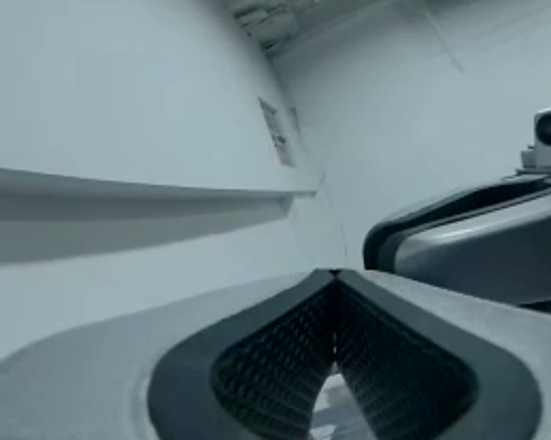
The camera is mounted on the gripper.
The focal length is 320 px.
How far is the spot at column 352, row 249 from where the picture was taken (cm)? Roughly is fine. 308 cm.
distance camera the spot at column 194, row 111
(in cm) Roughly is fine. 137 cm.
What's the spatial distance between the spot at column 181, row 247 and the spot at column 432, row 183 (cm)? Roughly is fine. 237 cm.
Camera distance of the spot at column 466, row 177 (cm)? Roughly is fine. 265 cm.
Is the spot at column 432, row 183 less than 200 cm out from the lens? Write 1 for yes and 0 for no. 0
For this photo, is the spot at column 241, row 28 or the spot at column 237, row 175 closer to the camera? The spot at column 237, row 175.
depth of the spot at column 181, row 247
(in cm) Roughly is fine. 128 cm.
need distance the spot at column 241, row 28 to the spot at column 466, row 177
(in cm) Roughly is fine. 253 cm.
